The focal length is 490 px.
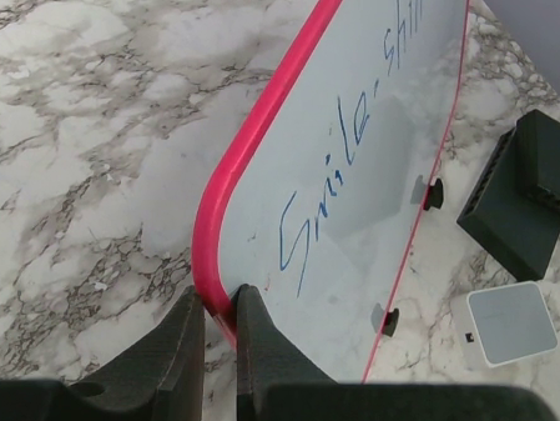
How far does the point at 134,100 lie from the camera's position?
40.5 centimetres

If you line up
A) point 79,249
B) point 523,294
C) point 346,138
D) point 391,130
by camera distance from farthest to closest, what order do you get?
point 523,294, point 79,249, point 391,130, point 346,138

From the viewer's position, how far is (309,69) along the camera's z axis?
15.8cm

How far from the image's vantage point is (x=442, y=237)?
0.501 m

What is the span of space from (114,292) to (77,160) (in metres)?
0.106

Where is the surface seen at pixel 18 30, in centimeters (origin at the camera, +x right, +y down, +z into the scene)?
(-21.0, -14.4, 38.2)

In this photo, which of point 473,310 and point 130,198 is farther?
point 473,310

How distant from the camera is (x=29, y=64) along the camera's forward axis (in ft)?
1.233

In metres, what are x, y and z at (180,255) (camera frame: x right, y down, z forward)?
(-0.077, 0.035, 0.372)

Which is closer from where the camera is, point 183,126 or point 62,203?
point 62,203

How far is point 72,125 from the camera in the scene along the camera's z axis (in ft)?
1.224

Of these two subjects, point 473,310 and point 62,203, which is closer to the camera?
point 62,203

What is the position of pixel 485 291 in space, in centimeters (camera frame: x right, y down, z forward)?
(19.3, 7.7, 47.1)

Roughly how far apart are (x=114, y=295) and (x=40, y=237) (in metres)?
0.065

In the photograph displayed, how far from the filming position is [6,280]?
0.312 metres

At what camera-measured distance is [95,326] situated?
0.327 metres

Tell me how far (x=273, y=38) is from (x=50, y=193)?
275mm

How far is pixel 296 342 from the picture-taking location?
208 millimetres

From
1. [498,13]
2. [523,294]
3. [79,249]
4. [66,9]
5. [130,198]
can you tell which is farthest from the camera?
[498,13]

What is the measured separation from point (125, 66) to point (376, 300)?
11.11 inches

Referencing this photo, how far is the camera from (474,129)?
0.589 metres

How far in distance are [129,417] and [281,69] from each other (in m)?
0.125

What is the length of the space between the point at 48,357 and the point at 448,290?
0.360 meters
